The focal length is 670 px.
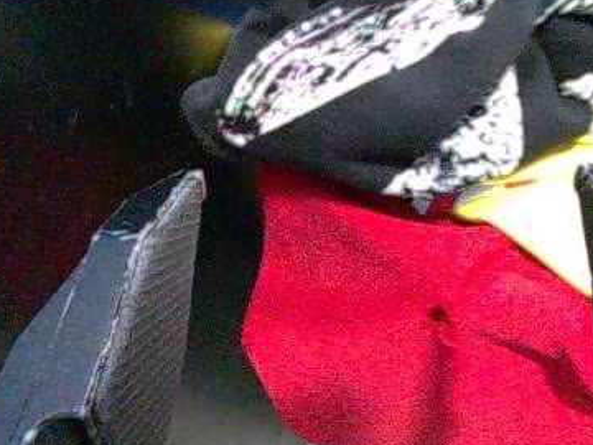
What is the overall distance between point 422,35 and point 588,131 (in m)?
0.07

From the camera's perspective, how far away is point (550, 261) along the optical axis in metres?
0.22

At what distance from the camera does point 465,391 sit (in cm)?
24.8

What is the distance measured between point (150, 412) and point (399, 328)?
167mm

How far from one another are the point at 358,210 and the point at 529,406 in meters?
0.10

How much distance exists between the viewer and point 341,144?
0.688 feet

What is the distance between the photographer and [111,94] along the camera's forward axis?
8.55 inches

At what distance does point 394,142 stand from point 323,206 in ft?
0.19

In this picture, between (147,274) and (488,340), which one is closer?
(147,274)

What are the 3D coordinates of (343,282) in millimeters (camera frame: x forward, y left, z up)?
(259, -18, -23)

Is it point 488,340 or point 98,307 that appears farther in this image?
point 488,340

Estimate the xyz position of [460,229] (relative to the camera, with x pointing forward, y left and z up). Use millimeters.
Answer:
(227, -56, -3)

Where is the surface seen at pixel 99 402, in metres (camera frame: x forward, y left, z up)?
(0.070, 0.020, -0.018)

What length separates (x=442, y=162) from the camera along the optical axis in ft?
0.68

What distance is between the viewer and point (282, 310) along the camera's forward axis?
28.3 cm

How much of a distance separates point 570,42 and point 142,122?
14.5 centimetres

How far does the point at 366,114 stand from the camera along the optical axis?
0.20m

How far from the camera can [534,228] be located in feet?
0.72

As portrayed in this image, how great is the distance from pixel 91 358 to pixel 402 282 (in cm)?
17.5

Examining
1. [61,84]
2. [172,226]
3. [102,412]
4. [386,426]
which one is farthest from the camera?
[386,426]

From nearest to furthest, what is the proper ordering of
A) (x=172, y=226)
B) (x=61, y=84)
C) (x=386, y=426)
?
(x=172, y=226), (x=61, y=84), (x=386, y=426)

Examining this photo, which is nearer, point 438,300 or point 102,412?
point 102,412

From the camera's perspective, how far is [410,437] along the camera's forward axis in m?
0.26
